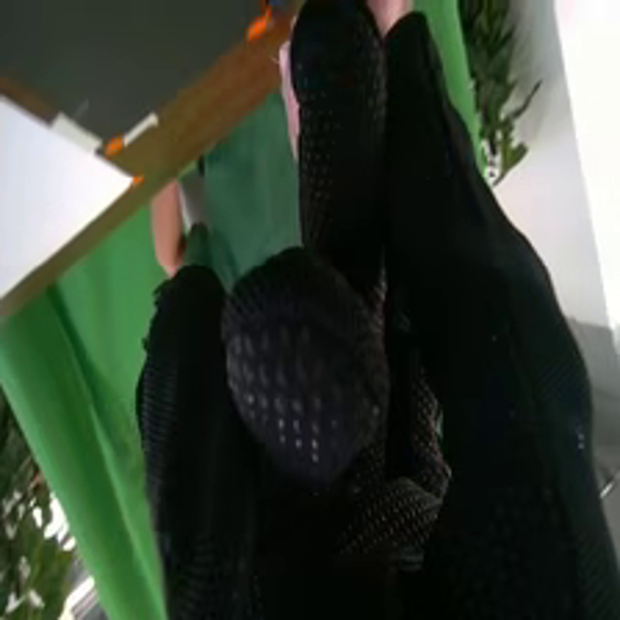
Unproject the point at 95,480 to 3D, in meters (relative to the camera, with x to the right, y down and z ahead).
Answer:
(-0.817, 0.364, 1.164)

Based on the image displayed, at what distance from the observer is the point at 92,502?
3.760 ft

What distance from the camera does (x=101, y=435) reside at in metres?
1.183

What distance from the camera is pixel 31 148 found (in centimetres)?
15.5

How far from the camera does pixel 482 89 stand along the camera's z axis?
7.723 feet

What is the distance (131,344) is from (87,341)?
0.498 feet

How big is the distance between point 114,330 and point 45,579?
1679 mm

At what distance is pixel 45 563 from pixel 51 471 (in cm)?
143.0

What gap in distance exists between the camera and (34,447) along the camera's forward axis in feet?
3.512

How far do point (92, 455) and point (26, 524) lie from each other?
138.4 cm

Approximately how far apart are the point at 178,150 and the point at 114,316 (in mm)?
1053

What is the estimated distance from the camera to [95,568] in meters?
1.142

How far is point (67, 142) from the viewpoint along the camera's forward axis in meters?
0.169

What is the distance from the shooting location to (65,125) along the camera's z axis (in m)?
0.158

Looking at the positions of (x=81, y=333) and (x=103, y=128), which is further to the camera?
(x=81, y=333)

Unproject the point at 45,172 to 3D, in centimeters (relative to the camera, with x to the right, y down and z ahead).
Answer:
(-15.2, -4.3, 17.6)

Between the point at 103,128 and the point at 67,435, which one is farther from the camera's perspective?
the point at 67,435

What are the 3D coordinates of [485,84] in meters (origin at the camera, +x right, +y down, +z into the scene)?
(1.308, -0.953, 2.351)

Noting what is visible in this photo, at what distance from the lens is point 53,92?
13.8cm

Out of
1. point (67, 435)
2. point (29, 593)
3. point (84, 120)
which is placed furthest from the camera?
point (29, 593)

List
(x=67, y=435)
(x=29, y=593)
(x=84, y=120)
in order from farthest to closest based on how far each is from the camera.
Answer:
1. (x=29, y=593)
2. (x=67, y=435)
3. (x=84, y=120)

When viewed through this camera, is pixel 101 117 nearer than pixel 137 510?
Yes

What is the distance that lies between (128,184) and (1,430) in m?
2.481
